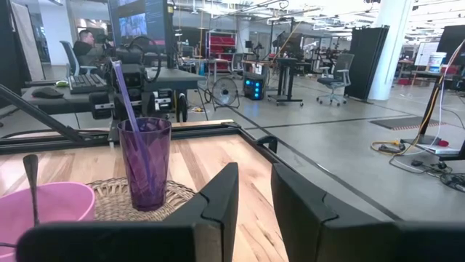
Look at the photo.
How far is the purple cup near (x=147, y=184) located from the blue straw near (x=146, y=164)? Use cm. about 4.0 centimetres
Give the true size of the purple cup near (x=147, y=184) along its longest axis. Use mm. about 165 millimetres
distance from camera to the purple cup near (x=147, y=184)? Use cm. about 40.0 centimetres
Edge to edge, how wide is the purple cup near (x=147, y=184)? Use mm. about 69 millimetres
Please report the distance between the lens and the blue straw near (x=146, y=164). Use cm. about 38.4 centimetres
